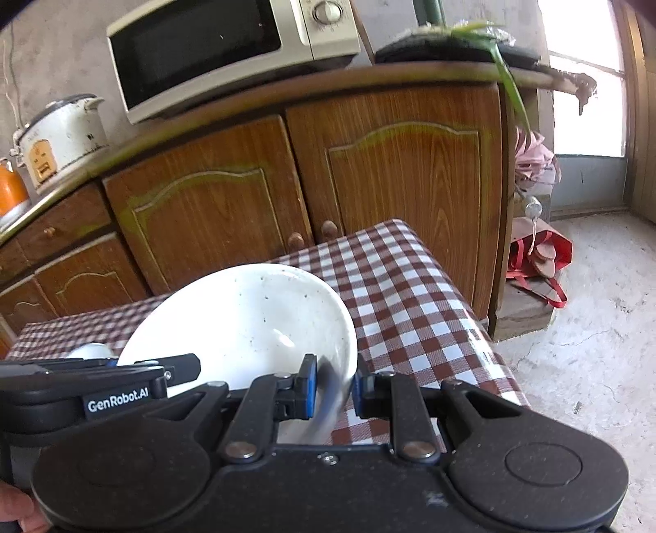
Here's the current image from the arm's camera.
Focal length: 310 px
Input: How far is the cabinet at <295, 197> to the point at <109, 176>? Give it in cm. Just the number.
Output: 36.2
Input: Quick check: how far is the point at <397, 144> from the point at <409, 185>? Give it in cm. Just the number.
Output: 7.5
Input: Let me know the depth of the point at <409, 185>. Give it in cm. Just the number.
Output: 48.5
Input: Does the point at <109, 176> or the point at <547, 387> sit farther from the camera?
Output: point at <547, 387>
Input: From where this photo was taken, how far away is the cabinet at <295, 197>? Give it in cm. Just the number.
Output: 48.7
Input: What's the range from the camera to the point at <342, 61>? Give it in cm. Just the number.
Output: 45.1
